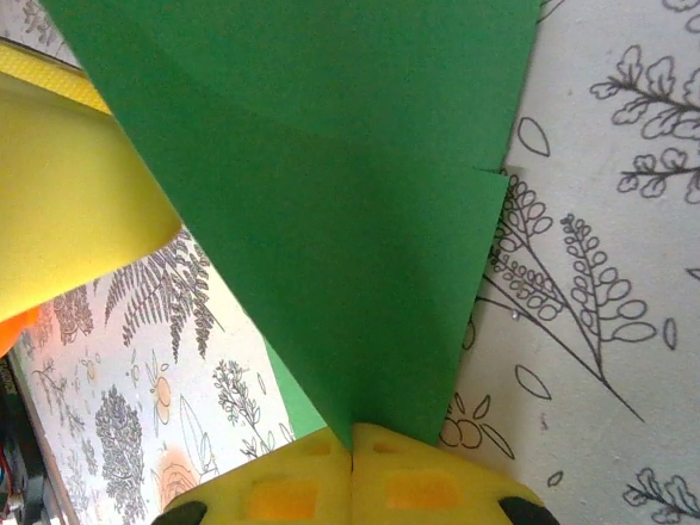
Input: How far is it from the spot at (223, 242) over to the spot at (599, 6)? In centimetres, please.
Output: Somewhere around 6.1 cm.
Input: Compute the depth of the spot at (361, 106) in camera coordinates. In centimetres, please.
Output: Close to 7.4 cm.
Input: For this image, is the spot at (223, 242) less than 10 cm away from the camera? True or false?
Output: True.
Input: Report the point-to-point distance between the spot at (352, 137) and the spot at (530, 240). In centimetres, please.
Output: roughly 3.2 cm
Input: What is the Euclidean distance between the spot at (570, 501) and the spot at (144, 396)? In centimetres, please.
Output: 15.7 cm
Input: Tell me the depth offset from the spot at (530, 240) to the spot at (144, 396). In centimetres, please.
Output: 10.7 cm farther.
